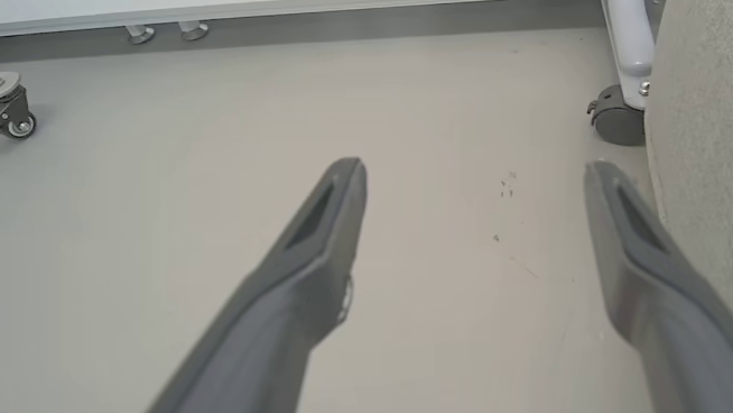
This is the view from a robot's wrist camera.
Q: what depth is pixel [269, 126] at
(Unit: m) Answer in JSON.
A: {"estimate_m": 0.673}
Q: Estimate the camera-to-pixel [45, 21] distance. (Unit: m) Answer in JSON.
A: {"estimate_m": 0.801}
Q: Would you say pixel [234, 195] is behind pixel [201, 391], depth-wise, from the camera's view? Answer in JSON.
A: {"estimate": true}
